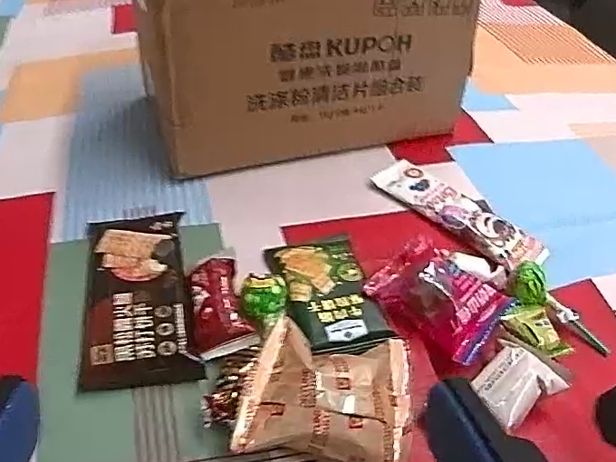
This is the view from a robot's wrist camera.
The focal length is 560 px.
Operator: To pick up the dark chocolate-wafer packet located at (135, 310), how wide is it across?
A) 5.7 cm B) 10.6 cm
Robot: A
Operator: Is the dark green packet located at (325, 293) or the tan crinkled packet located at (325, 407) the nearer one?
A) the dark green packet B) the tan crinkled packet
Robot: B
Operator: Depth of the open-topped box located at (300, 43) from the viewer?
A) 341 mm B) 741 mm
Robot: A
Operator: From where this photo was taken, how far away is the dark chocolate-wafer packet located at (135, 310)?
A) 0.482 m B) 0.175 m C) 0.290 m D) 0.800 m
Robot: C
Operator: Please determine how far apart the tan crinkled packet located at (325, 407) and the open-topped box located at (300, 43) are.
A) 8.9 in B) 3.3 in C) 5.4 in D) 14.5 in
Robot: A
